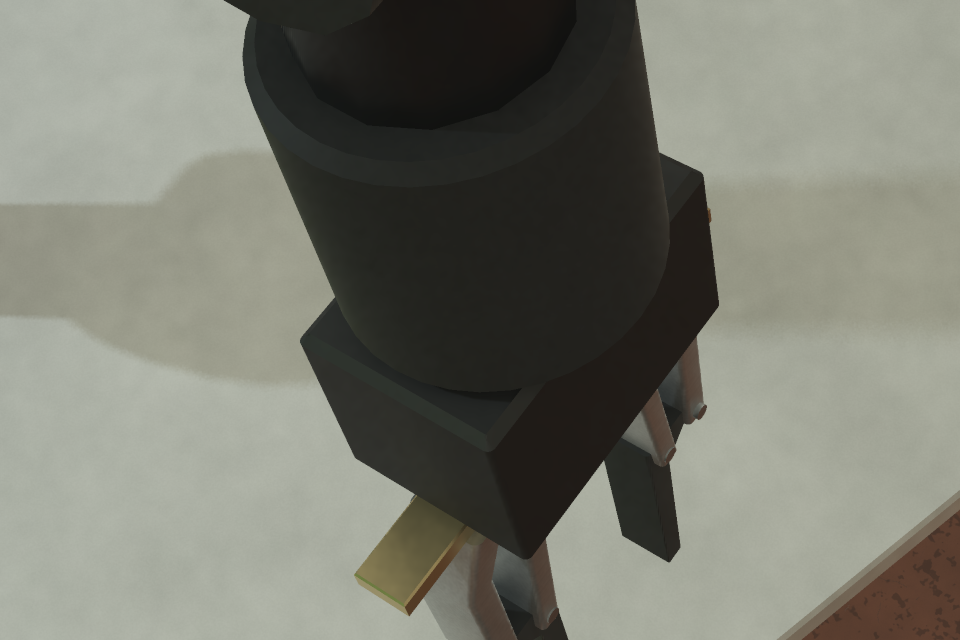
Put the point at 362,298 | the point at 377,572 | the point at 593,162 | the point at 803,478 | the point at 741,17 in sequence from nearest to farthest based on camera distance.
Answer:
1. the point at 593,162
2. the point at 362,298
3. the point at 377,572
4. the point at 803,478
5. the point at 741,17

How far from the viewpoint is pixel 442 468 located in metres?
0.401

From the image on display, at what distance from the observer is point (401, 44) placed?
303 mm

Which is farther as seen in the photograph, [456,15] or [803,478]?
[803,478]

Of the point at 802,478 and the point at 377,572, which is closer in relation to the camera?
the point at 377,572

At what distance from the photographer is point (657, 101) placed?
85.7 cm

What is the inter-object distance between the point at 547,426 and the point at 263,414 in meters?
0.414

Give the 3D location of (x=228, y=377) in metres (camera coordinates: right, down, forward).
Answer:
(-0.105, 0.024, 0.801)

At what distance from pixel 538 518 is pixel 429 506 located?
0.031 m

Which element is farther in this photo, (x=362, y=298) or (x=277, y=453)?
(x=277, y=453)

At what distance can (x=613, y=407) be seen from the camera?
0.417m

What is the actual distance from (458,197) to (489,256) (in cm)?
1.9

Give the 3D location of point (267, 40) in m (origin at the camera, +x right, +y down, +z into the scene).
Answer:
(-0.037, -0.049, 0.338)

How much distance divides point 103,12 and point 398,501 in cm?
28.2

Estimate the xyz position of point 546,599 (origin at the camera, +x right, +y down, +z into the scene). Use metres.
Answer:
(0.016, 0.069, 0.475)

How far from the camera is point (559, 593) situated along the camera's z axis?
753 millimetres

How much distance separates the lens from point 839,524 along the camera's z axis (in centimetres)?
76.3

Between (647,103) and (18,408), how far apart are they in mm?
505

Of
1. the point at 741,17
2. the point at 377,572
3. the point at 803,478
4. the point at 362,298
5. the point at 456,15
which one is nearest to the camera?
the point at 456,15

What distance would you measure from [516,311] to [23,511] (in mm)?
471

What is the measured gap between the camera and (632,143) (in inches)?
13.48

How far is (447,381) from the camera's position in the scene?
14.77 inches

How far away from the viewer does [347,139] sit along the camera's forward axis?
0.323m
